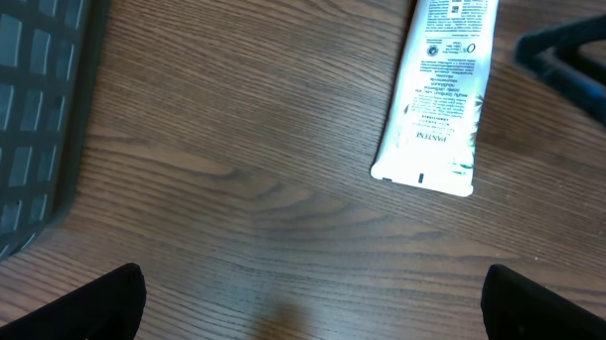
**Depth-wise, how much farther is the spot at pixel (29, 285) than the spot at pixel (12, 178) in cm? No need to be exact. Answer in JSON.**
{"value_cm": 8}

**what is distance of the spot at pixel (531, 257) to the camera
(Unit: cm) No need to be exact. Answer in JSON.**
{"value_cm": 27}

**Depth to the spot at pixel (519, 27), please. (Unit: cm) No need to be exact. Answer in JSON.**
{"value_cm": 25}

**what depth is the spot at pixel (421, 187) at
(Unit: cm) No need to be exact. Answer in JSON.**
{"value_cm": 27}

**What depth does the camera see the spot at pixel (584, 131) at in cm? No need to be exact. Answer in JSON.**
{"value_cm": 26}

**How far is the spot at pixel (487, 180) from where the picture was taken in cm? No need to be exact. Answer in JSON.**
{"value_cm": 26}

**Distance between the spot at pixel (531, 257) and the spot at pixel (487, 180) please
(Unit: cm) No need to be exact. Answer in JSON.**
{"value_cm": 8}

